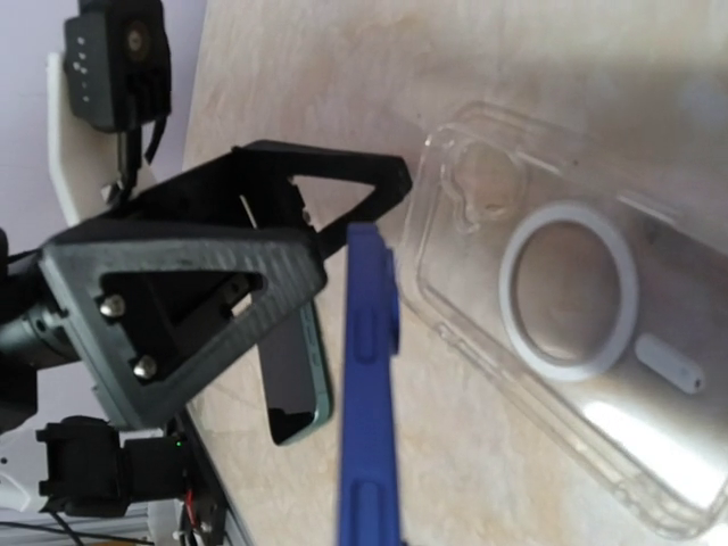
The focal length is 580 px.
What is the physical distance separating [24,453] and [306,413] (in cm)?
28.4

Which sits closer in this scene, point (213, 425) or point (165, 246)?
point (165, 246)

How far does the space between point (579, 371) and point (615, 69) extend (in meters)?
0.092

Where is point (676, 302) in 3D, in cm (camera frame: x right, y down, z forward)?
(8.5, 0.8, 14.3)

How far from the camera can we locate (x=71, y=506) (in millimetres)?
447

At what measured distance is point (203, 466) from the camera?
0.501 meters

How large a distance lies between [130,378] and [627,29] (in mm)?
181

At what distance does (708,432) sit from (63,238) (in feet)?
0.599

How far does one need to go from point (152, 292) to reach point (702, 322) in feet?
0.511

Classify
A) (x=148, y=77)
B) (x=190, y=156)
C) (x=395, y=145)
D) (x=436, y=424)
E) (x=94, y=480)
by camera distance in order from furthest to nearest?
(x=190, y=156) → (x=94, y=480) → (x=395, y=145) → (x=436, y=424) → (x=148, y=77)

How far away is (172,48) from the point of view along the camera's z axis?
615 mm

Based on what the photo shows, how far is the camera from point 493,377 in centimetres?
20.4

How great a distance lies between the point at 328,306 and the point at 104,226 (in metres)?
0.166

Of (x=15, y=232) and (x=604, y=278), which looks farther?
(x=15, y=232)

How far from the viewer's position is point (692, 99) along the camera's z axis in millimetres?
139

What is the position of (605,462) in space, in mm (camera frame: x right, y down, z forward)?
(73, 56, 160)

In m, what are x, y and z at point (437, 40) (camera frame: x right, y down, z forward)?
(0.033, -0.099, 0.235)

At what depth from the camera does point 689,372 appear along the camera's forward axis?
0.454 ft

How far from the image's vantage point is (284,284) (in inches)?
6.00

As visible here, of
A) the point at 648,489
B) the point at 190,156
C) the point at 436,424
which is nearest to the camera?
the point at 648,489

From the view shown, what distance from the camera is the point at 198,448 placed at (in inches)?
20.75

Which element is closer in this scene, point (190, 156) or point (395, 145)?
point (395, 145)

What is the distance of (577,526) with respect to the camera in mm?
167
